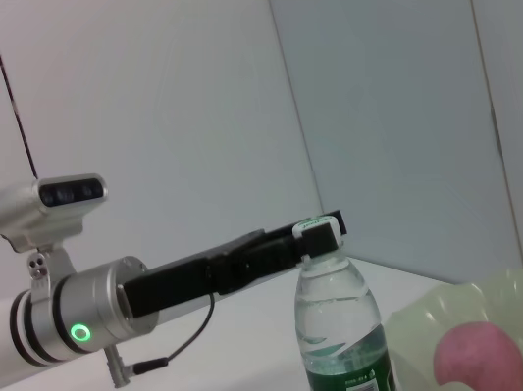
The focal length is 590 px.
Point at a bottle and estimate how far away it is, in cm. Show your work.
Location: (339, 337)
Edges: (295, 316), (375, 300)
Apparent size = √((375 − 295)² + (316 − 300)²) = 82 px
Actual size ≈ 5.6 cm
Distance from the camera = focal length × actual size ÷ apparent size = 590 × 5.6 ÷ 82 = 40.3 cm
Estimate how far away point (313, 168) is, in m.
0.938
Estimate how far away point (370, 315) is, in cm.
40.1
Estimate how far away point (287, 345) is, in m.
0.650
